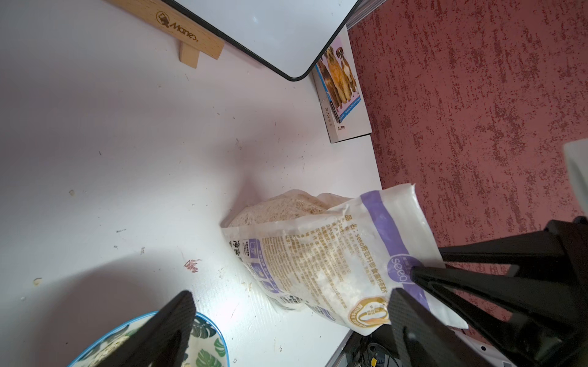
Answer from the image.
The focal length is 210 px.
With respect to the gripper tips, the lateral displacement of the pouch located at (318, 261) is two centimetres right.
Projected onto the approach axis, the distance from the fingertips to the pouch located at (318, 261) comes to six centimetres.
